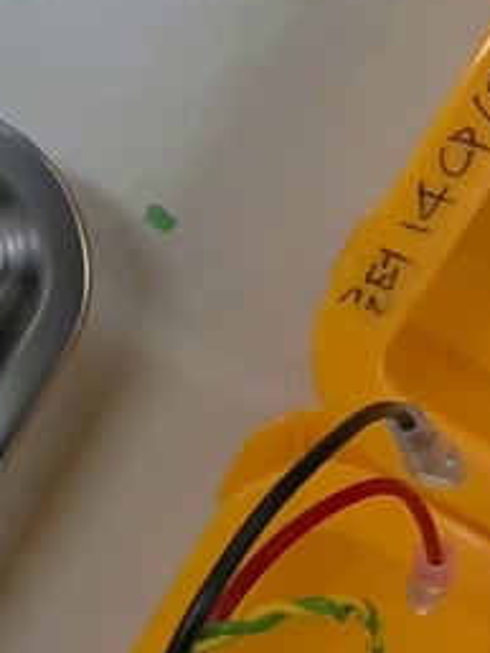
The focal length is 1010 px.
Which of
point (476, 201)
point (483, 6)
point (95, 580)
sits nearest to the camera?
point (476, 201)

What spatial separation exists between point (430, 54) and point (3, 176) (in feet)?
0.361

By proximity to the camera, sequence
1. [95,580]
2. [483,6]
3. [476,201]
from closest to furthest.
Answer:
[476,201] < [483,6] < [95,580]

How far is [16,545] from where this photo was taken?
28.6cm

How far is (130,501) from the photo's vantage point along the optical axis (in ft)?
0.926

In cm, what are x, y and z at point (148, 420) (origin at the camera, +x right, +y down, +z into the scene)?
(-2.7, 2.6, 27.7)

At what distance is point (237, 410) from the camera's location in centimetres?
27.6

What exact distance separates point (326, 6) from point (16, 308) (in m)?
0.110

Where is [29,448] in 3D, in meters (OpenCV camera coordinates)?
(-0.061, 0.035, 0.279)

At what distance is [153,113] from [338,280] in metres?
0.087

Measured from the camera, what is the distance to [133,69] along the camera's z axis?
258 millimetres

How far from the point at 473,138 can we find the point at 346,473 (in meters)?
0.071

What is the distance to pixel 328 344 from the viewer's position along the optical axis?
202 mm

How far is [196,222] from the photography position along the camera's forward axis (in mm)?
265

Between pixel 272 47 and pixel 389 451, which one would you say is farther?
pixel 272 47

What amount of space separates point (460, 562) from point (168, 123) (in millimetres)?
129

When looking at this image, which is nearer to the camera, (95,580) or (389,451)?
(389,451)

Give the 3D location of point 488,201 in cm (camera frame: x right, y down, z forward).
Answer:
(6.1, -3.1, 25.9)

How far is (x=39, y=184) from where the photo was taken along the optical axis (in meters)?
0.236

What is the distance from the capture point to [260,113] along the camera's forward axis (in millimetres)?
259

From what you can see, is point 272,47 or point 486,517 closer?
point 486,517

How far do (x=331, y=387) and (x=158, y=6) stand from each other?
0.114 meters

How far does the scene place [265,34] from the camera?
0.255m
